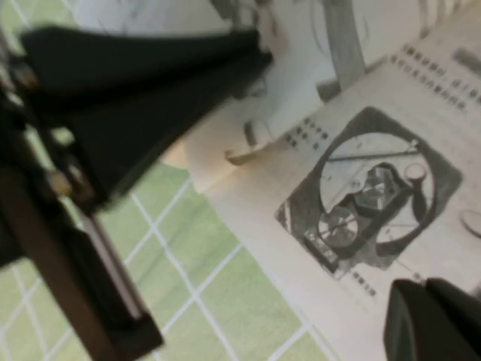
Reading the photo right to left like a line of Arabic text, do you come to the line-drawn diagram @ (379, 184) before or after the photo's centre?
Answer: Before
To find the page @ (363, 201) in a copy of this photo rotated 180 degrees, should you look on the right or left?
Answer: Left
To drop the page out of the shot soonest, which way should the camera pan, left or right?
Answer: Left
